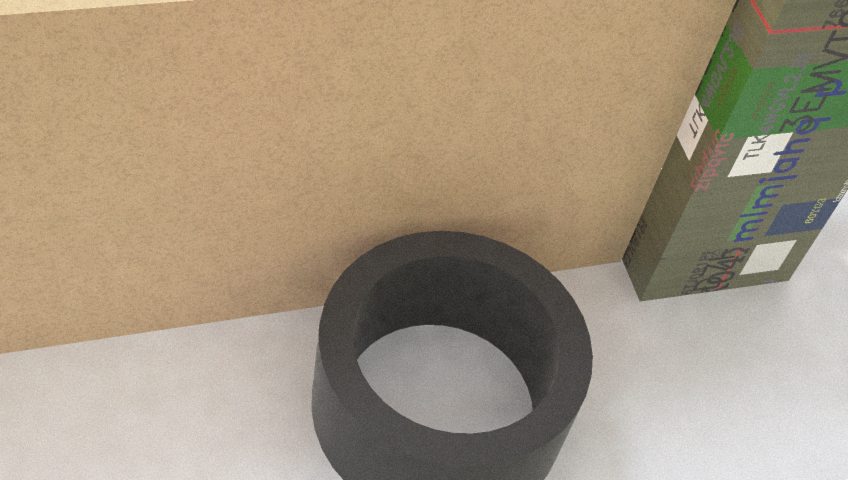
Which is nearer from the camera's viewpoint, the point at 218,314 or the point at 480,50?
the point at 480,50

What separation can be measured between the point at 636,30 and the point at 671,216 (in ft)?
0.315

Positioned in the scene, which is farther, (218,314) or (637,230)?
(637,230)

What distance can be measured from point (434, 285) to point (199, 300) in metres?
0.092

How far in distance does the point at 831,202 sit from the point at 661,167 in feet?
0.242

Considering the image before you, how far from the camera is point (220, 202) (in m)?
0.412

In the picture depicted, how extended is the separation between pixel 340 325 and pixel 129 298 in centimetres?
8.5

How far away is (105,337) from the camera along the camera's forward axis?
1.508 feet

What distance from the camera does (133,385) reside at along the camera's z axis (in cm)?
44.9

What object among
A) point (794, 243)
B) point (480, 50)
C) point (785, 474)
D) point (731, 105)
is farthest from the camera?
point (794, 243)

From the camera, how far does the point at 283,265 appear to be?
0.453 meters

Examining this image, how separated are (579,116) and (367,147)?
0.080 metres

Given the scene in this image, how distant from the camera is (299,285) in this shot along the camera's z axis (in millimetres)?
467

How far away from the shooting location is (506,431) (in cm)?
40.3

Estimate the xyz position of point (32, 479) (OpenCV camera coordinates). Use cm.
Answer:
(-14.1, 8.6, 42.1)

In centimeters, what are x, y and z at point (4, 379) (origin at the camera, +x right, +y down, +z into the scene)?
(-16.0, 5.3, 44.4)

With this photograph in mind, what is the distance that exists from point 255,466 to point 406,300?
3.44 inches

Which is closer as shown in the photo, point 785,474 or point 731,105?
point 731,105

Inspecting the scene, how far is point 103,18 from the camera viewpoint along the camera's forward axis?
334mm

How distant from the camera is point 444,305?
0.473m

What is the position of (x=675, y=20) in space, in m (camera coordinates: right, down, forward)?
(0.086, -0.075, 0.399)

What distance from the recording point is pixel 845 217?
552 millimetres

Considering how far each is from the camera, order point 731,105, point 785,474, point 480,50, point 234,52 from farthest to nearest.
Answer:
point 785,474, point 731,105, point 480,50, point 234,52
